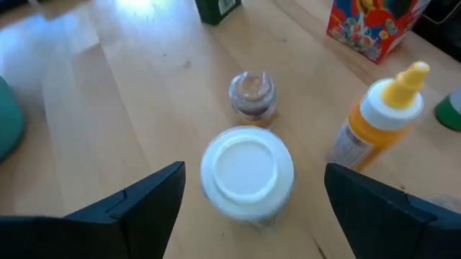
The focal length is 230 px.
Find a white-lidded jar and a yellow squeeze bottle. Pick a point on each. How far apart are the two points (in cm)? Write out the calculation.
White-lidded jar: pixel (247, 169), depth ≈ 10.9 cm
Yellow squeeze bottle: pixel (383, 114), depth ≈ 12.6 cm
Gap across the image ≈ 8.0 cm
Depth gap = 12.6 − 10.9 = 1.7 cm
Distance = √(gap across the image² + depth gap²) = √(8.0² + 1.7²) = 8.2 cm
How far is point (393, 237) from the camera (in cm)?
6.6
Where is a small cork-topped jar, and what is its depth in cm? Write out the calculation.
Pixel: (252, 88)
Opposite edges: (230, 100), (276, 100)
Apparent span = 276 − 230 = 46 px
Actual span ≈ 3.8 cm
Depth = focal length × actual span / apparent span = 230 × 3.8 / 46 = 19.0 cm
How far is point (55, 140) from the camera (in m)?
0.27
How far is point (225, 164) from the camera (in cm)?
11.2
